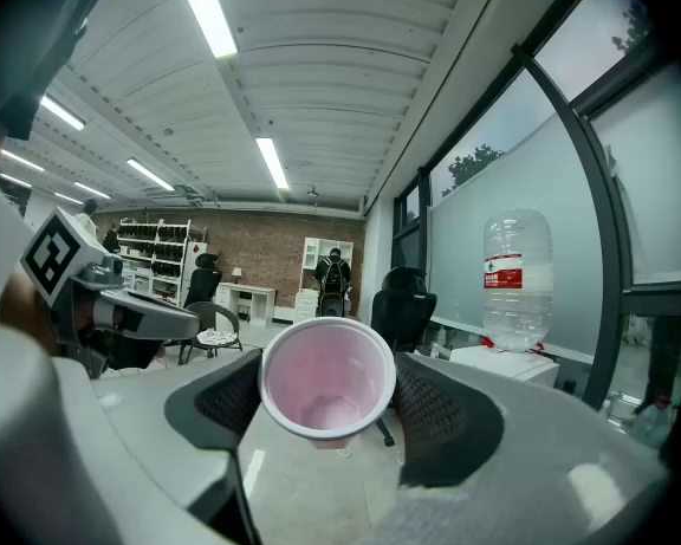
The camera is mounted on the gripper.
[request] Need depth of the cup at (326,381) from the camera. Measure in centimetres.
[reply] It's 10.1 centimetres away.
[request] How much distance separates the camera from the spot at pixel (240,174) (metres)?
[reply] Its depth is about 2.630 metres.
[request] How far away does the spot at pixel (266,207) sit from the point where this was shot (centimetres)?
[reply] 331.1 centimetres from the camera.
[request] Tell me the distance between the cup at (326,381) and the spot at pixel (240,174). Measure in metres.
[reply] Around 3.560 metres, point to point.
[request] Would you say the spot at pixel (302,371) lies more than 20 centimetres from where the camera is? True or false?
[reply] false
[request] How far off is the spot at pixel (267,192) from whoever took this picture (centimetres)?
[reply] Close to 323.6 centimetres.
